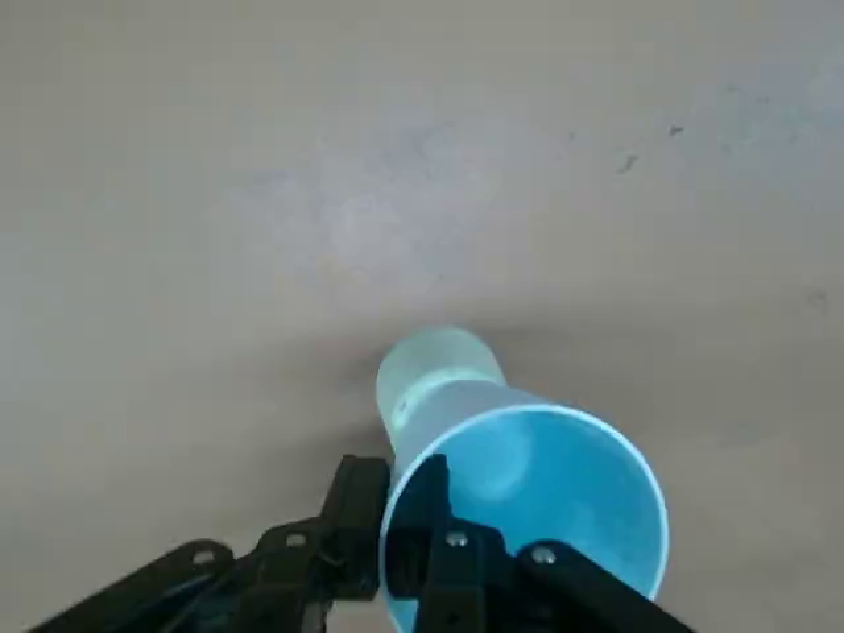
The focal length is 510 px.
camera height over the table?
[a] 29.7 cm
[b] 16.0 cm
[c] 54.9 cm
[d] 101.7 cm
a
